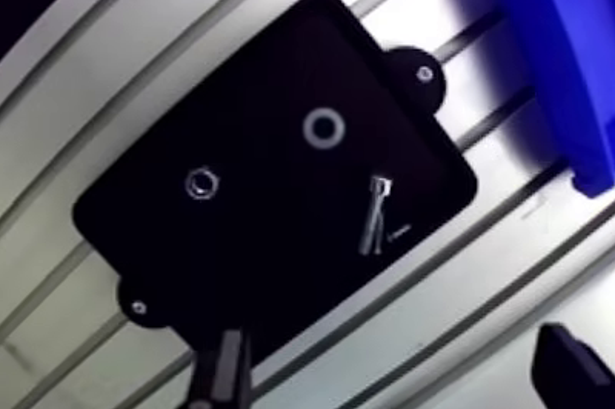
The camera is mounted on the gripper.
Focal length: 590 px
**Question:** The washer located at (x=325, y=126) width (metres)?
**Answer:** 0.023 m.

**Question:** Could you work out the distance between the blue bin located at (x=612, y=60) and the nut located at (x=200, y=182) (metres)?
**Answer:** 0.266 m.

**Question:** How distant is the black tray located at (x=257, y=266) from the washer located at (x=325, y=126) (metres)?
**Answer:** 0.092 m.

